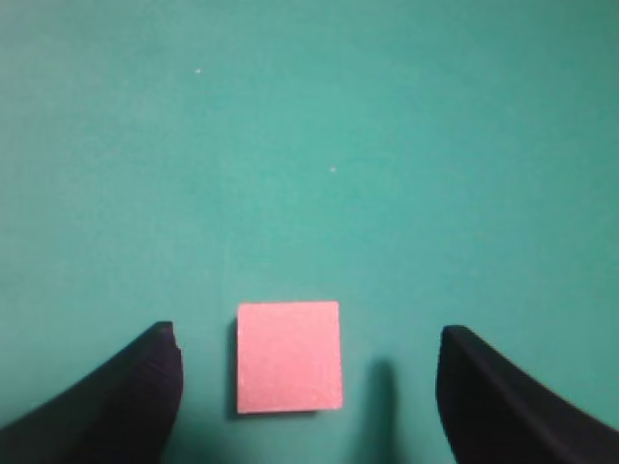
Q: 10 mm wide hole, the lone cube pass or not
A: no
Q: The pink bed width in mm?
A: can't see any pink bed
